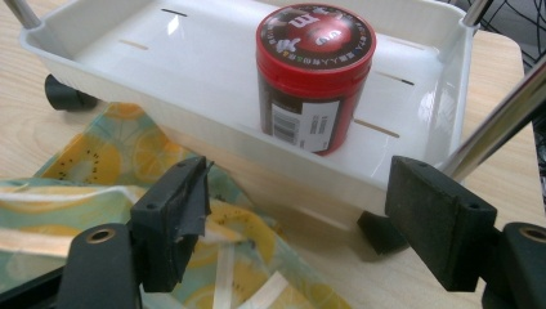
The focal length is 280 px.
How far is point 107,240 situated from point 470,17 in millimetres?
283

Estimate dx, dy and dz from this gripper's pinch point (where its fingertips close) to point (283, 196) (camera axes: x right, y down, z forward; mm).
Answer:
(0, 27, 111)

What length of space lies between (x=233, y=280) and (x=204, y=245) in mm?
29

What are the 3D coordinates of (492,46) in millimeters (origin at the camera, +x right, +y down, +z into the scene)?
(263, -128, 332)

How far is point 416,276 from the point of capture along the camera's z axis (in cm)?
19.2

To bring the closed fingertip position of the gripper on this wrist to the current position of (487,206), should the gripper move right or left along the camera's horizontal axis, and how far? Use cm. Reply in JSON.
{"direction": "right", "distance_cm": 4.3}

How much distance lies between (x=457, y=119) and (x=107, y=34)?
309 mm

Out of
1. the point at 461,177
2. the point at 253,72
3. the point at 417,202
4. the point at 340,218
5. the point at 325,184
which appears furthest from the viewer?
the point at 253,72

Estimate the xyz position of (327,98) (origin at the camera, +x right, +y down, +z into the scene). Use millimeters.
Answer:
(30, -30, 150)

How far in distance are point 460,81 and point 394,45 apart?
0.094 metres

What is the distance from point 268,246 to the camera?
17.7cm

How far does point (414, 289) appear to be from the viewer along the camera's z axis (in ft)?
0.613

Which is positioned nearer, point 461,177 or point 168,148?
point 461,177

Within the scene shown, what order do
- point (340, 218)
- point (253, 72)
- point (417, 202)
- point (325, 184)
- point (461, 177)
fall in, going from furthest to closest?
point (253, 72)
point (340, 218)
point (325, 184)
point (461, 177)
point (417, 202)

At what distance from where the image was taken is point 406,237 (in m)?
0.090

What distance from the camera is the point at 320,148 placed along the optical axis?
0.188 meters

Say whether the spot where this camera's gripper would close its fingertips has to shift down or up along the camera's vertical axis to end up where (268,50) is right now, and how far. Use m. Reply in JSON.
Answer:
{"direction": "up", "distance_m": 0.060}

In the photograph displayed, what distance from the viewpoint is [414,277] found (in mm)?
191

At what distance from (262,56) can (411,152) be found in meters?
0.134

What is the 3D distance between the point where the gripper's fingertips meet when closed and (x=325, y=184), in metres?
0.066

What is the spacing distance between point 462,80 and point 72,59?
12.55 inches

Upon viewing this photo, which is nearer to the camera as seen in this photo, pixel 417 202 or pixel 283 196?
pixel 417 202

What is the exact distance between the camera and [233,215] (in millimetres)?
188

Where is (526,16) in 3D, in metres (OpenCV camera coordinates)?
(1.307, -0.713, 1.439)

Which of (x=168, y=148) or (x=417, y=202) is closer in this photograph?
(x=417, y=202)

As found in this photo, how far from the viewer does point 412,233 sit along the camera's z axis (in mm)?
87

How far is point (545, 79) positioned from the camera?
3.60 inches
